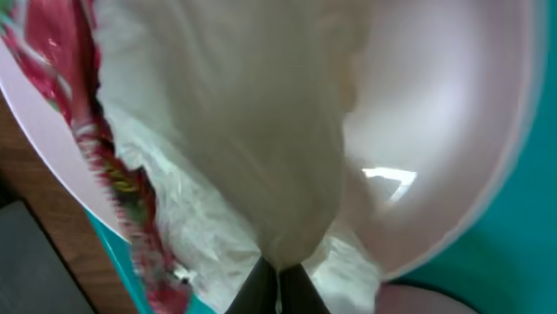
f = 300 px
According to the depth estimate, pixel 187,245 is 9.9cm from the camera.
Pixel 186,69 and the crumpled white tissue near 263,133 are 3.4cm apart.
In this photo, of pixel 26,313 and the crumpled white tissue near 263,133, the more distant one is pixel 26,313.
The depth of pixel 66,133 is 13.2cm.
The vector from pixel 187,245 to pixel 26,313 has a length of 20.3cm.
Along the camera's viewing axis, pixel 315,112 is 11.0cm out.
